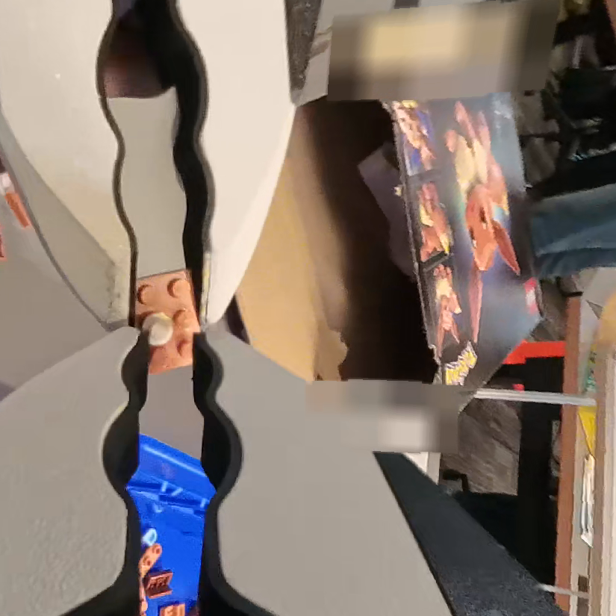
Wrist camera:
Check whether pixel (27, 30) lies at a greater depth than pixel (358, 492).
Answer: Yes
Which is the more faraway one, pixel (231, 509) or pixel (579, 81)?
Answer: Pixel (579, 81)
Pick the nearer of pixel (116, 426) and pixel (461, 302).
Answer: Pixel (116, 426)
Pixel (321, 612) — depth? No need to be exact. Say it as you would aloud.
Answer: Three inches
Say how far pixel (461, 302) is from pixel (579, 81). No need to be exact. Say it as you would aloud.
Answer: One hundred forty-seven inches
